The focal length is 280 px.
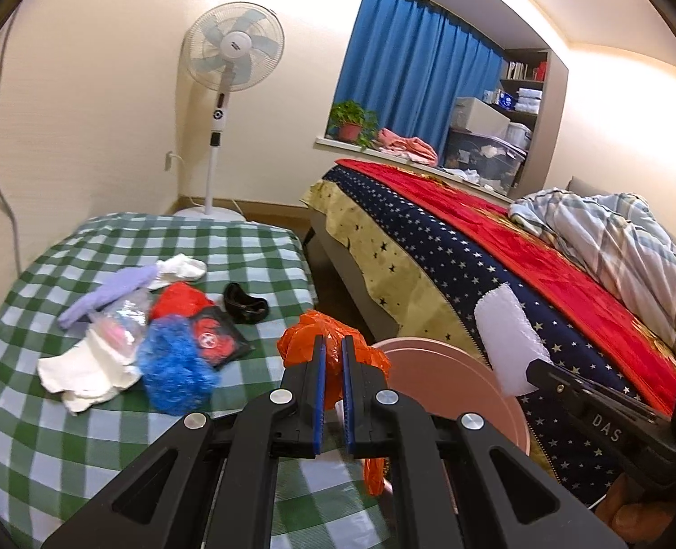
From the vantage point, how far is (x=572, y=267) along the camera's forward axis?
0.500 m

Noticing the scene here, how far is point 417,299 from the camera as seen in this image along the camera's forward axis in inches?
19.58

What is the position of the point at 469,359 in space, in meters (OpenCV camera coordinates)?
(0.193, 0.124, 0.360)

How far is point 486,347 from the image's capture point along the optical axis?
19.7 centimetres

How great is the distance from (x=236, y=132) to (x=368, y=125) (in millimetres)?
951

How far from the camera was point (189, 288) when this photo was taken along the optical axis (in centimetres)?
29.5

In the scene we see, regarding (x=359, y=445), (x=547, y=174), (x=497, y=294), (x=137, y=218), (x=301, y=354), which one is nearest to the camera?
(x=359, y=445)

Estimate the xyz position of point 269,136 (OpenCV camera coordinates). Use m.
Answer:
(-0.371, -0.753, 1.349)

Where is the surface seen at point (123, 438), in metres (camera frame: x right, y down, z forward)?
(-0.173, 0.134, 0.143)

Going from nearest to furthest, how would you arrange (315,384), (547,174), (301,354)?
(315,384), (301,354), (547,174)

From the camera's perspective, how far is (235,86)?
3.180 feet

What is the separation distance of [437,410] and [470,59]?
3.002 metres

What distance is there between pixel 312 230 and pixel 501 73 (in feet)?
9.347

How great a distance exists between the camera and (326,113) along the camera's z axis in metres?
1.379

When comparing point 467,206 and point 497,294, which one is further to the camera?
point 467,206

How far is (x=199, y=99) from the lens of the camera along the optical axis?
111.2cm

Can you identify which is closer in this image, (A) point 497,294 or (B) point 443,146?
(A) point 497,294

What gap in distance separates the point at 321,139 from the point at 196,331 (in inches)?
57.51

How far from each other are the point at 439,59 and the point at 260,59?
1883 mm

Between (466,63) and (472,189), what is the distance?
1381 mm

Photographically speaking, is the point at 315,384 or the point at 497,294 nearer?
the point at 315,384

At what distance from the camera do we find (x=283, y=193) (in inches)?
61.33

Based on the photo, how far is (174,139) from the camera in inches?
40.88
